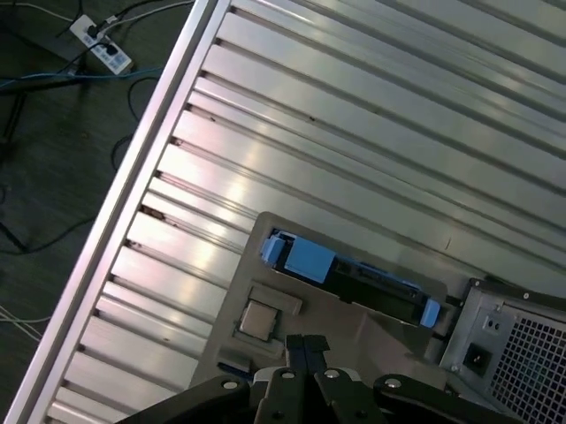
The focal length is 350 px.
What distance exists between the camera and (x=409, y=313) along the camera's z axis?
22.1cm

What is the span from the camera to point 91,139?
1195 millimetres

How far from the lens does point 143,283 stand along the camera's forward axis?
369 mm

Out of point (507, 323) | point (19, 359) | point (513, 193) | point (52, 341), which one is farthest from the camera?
point (19, 359)

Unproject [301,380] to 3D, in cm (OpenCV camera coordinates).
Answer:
(0.6, 5.2, 11.0)

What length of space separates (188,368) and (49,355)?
0.14 m

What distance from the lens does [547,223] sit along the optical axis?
1.268 feet

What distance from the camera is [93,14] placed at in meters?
1.20

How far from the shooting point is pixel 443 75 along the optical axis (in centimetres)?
38.8

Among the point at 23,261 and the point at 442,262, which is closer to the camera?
the point at 442,262

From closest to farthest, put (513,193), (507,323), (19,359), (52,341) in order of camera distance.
1. (507,323)
2. (52,341)
3. (513,193)
4. (19,359)

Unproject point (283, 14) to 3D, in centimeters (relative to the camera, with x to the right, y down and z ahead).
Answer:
(0.3, -22.4, 38.6)

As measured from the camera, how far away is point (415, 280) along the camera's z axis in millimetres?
371

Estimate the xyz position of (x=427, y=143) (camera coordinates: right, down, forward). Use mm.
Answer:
(161, -80, 384)

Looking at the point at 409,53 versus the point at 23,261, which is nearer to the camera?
the point at 409,53

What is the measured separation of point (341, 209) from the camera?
0.38 m

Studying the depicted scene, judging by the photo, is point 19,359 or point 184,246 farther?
point 19,359

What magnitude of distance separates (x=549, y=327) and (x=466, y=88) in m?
0.26

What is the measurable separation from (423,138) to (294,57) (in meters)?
0.17

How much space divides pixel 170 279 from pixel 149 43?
1.14 m

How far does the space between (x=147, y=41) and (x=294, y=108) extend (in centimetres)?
109.1

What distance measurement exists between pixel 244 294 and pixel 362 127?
21.9 centimetres

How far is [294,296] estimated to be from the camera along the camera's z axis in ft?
1.19
